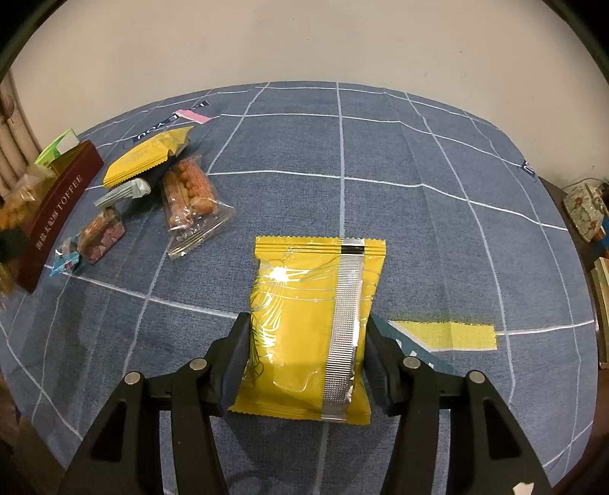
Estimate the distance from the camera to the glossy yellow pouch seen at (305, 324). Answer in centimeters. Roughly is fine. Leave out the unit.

10

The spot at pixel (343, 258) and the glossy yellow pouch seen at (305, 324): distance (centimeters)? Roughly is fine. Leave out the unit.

4

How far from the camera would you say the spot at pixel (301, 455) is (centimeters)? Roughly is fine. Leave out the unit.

9

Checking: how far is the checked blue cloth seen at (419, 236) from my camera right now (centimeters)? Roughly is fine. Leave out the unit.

15

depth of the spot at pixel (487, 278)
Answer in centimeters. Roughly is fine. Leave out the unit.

13

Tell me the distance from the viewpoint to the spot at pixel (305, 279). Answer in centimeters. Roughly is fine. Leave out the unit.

12

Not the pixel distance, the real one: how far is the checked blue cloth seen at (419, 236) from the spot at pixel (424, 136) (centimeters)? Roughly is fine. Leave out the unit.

17

